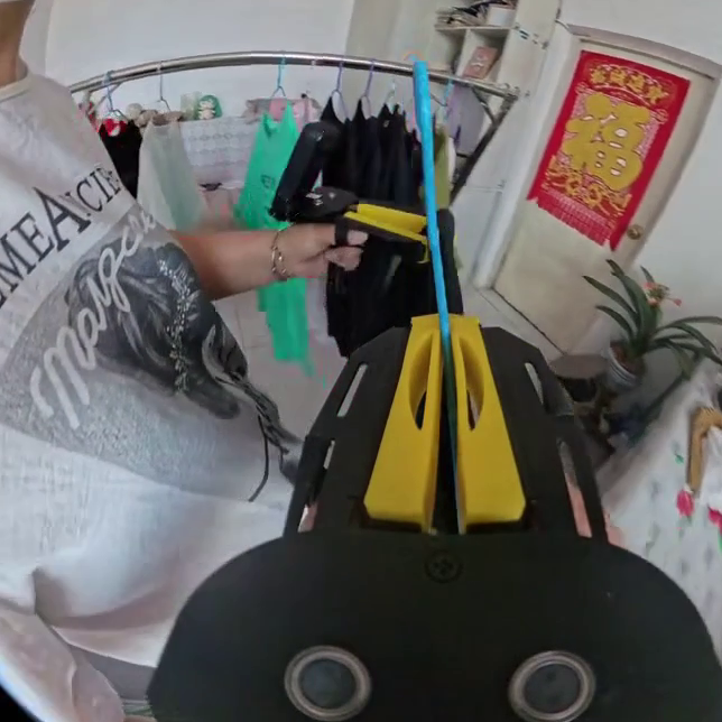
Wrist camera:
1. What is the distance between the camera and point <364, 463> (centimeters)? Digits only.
7.3
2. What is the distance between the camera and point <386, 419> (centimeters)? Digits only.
8.1
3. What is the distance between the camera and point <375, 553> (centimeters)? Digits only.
5.1
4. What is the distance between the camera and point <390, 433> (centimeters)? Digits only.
7.7
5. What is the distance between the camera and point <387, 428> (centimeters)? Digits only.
7.9
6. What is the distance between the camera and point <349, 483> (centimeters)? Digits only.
7.0
